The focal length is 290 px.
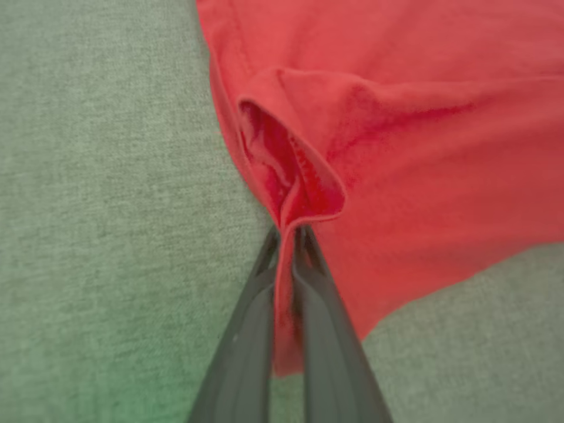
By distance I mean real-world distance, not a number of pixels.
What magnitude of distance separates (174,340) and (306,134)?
0.280 ft

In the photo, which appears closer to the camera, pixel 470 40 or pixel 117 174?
pixel 117 174

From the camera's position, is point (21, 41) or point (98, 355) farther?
point (21, 41)

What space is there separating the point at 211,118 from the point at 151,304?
0.07m

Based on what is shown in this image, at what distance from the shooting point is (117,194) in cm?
10.4

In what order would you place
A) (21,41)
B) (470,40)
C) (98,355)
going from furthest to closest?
(470,40)
(21,41)
(98,355)

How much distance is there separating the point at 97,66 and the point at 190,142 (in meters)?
0.06

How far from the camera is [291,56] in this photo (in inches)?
5.12

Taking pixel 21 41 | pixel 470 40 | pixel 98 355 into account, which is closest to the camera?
pixel 98 355

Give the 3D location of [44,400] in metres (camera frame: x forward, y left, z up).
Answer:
(0.082, 0.074, -0.059)

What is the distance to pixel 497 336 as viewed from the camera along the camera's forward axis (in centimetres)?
10.4

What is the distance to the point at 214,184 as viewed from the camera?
109mm

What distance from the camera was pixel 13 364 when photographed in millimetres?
84

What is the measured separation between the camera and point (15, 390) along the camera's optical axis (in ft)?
0.27

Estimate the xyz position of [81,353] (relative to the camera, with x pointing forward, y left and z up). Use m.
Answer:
(0.087, 0.064, -0.045)

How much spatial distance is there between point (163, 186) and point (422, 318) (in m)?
0.11

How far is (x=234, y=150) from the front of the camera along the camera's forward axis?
0.11 m

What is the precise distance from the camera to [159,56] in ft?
0.42

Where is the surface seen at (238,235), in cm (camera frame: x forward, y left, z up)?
(10.3, 1.6, -0.9)

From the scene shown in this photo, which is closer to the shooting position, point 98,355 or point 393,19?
point 98,355

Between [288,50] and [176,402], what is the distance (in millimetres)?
145

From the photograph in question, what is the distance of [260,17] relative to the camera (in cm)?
13.6

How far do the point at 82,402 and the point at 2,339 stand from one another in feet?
0.11
